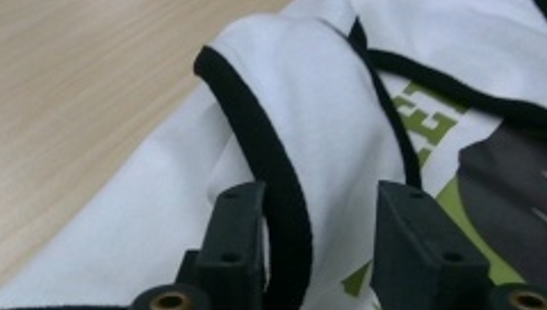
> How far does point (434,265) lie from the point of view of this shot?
0.073 meters
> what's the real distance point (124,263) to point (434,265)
0.100 meters
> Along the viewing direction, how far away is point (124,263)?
0.144 meters
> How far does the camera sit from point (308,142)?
0.116 meters
